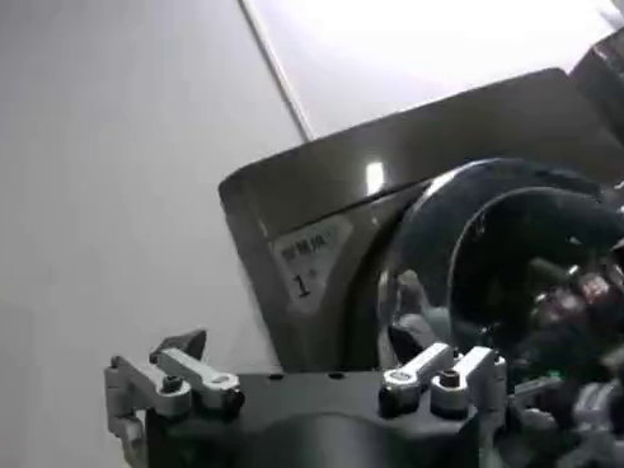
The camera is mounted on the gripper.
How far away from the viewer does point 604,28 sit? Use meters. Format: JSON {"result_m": 1.83}
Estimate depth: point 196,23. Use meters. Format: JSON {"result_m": 1.83}
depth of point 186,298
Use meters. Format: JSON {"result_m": 1.30}
